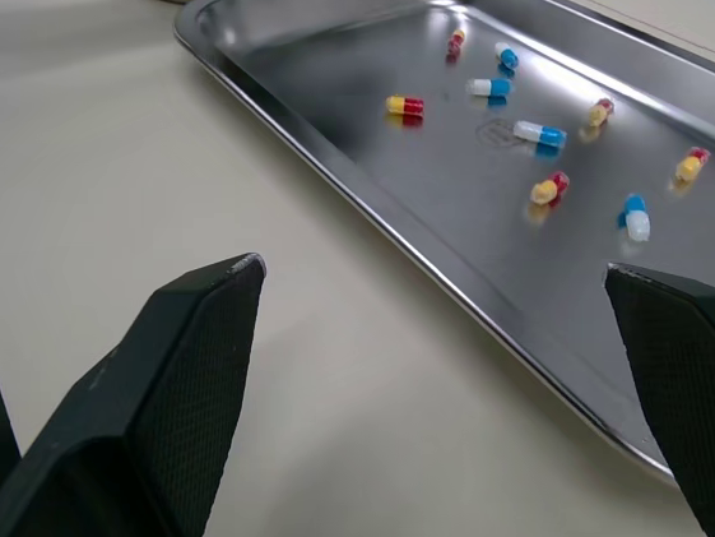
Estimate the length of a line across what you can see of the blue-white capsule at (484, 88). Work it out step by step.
Real size ~ 2.3 cm
Edges: (467, 88), (511, 88)
Size in the image = 511 - 467 = 44 px
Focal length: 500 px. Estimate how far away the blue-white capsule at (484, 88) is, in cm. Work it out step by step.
Distance = focal length * real size / size in the image = 500 * 2.3 / 44 = 26.1 cm
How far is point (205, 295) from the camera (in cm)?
7.4
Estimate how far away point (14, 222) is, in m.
0.161
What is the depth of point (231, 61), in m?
0.208
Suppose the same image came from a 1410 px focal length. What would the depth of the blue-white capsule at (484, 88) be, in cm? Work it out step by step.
Distance = focal length * real size / size in the image = 1410 * 2.3 / 44 = 73.7 cm
